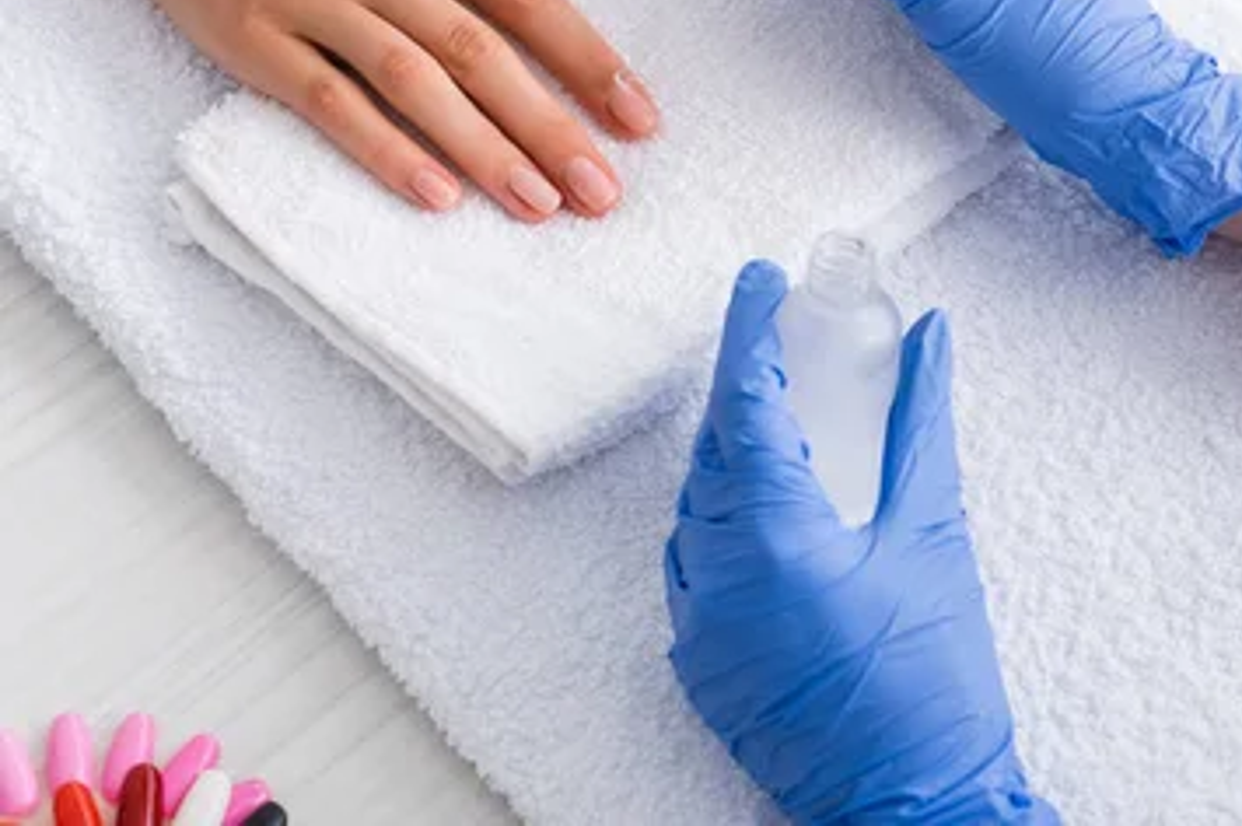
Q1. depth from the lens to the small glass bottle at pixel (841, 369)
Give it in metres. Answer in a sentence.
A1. From where the picture was taken, the small glass bottle at pixel (841, 369) is about 0.945 metres away.

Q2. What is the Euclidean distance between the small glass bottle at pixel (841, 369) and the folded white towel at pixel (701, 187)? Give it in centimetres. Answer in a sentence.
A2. The actual distance between the small glass bottle at pixel (841, 369) and the folded white towel at pixel (701, 187) is close to 8.0 centimetres.

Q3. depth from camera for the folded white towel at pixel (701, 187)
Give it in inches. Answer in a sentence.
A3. In camera coordinates, the folded white towel at pixel (701, 187) has a depth of 38.9 inches.

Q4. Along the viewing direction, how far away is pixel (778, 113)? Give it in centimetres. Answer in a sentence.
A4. In this image, the depth of pixel (778, 113) is roughly 100.1 centimetres.

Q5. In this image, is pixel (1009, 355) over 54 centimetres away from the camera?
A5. yes

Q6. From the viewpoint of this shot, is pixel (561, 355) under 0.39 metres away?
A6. no

